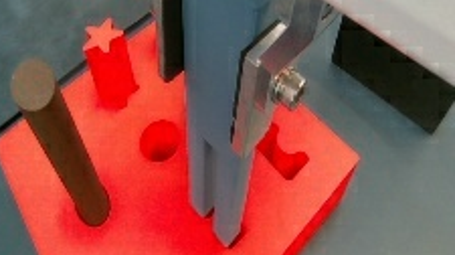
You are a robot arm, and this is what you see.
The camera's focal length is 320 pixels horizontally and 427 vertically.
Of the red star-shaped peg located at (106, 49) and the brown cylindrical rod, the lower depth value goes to the brown cylindrical rod.
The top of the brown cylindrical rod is 14.9 cm above the table.
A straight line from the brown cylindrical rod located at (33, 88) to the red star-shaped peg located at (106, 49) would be 9.9 cm long.
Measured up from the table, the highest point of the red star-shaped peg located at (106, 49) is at 9.9 cm.
